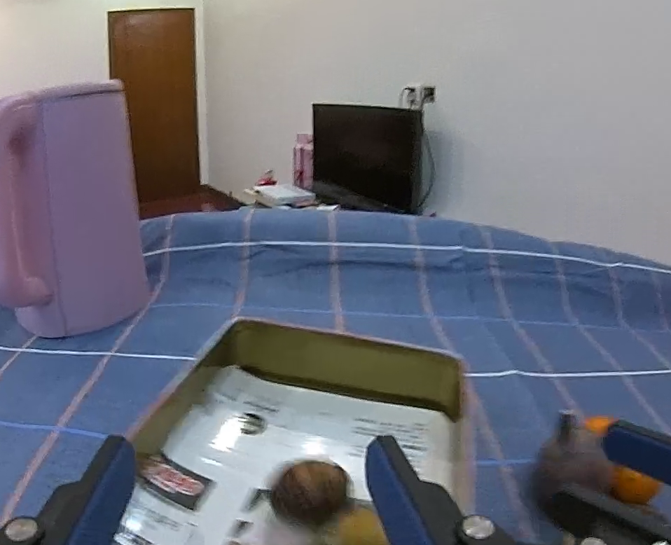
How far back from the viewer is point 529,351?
355mm

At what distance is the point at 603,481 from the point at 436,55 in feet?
5.820

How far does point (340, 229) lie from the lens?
1.501 ft

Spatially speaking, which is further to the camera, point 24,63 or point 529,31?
point 24,63

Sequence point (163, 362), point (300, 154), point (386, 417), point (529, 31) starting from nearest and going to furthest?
point (386, 417) < point (163, 362) < point (529, 31) < point (300, 154)

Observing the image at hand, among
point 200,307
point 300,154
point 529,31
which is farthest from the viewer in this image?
point 300,154

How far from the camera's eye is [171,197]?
4.201 m

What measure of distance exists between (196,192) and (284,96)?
6.618ft

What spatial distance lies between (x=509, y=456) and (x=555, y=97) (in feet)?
4.430

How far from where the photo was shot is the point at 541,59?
1.204 meters

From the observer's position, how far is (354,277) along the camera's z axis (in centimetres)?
43.1

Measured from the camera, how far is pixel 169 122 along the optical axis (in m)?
3.971

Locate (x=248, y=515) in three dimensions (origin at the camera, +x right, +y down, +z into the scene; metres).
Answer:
(-0.038, 0.116, 0.178)

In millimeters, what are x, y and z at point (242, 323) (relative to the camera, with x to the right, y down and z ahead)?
(-59, 33, 269)

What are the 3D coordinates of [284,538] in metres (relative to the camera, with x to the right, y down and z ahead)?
(-0.019, 0.121, 0.169)

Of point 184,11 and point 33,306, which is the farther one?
point 184,11

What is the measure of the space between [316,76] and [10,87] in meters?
2.930

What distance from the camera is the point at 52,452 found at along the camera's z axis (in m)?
0.188

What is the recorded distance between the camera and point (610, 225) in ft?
3.683

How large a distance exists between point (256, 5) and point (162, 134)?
1783mm

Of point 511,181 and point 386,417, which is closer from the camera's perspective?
point 386,417

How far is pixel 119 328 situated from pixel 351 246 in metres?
0.242

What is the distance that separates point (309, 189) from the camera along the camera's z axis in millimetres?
2393
